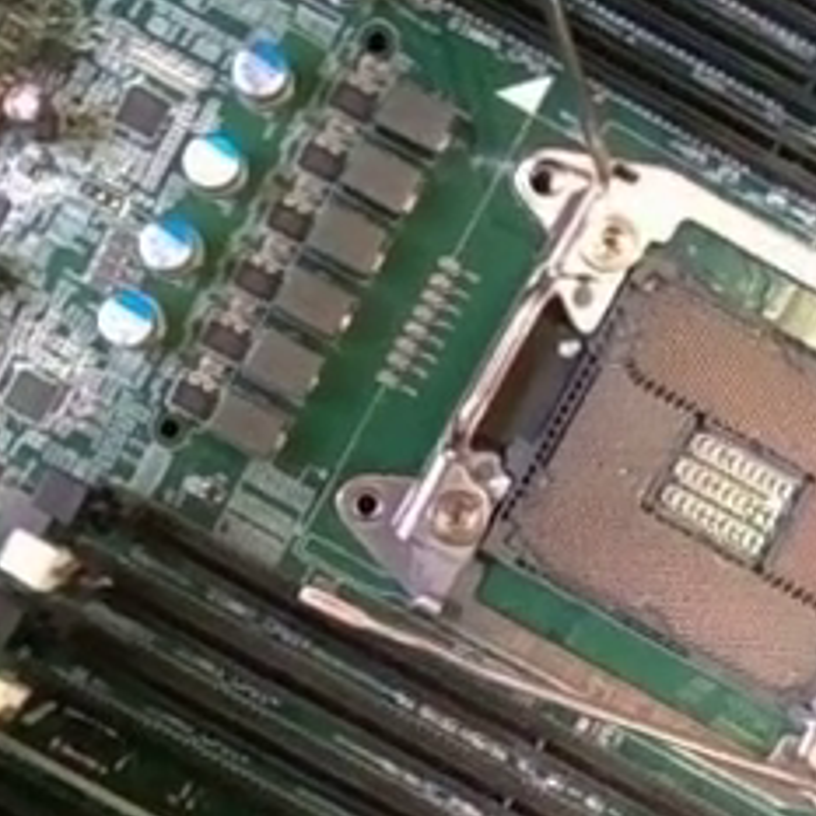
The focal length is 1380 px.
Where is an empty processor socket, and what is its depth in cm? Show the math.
Pixel: (719, 474)
Opposite edges: (657, 635), (807, 347)
Span in pixels = sqrt((807 - 657)^2 + (635 - 347)^2) = 325 px
Actual span: about 4.9 cm
Distance from the camera = focal length * actual span / span in pixels = 1380 * 4.9 / 325 = 20.8 cm
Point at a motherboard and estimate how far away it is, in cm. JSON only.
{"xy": [253, 169], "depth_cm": 21.0}
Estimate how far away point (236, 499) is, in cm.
21.3
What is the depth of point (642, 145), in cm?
20.8
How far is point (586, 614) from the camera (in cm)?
21.2
